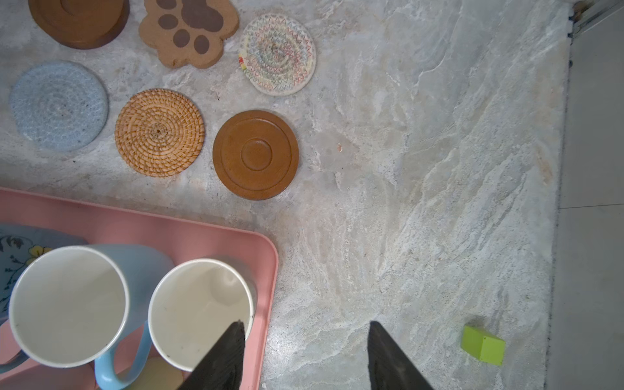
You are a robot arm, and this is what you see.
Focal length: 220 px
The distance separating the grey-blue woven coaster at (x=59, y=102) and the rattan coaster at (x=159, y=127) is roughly 4.7in.
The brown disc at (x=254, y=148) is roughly 4.3in across.
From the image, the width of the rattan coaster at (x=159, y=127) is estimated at 4.2in.
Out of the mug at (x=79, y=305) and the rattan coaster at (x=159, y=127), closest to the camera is the mug.
